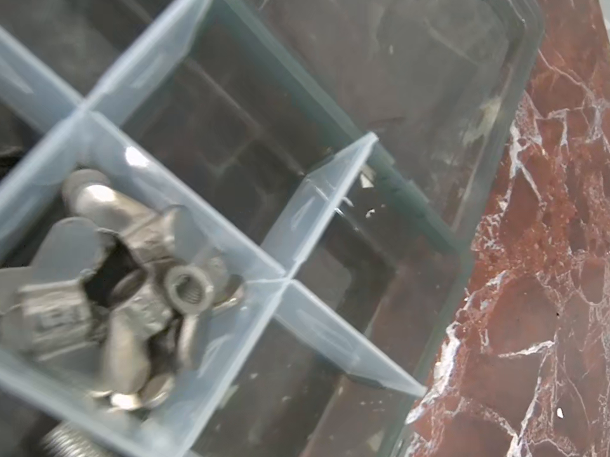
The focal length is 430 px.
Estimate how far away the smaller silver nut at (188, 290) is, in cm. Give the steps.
Physical span ≈ 1.8 cm
Edges: (164, 290), (214, 290)
Span in the image = 214 - 164 = 50 px
Distance = focal length * physical span / span in the image = 430 * 1.8 / 50 = 15.5 cm
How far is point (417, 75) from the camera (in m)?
0.251
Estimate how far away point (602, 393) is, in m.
0.326
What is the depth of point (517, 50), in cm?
29.4
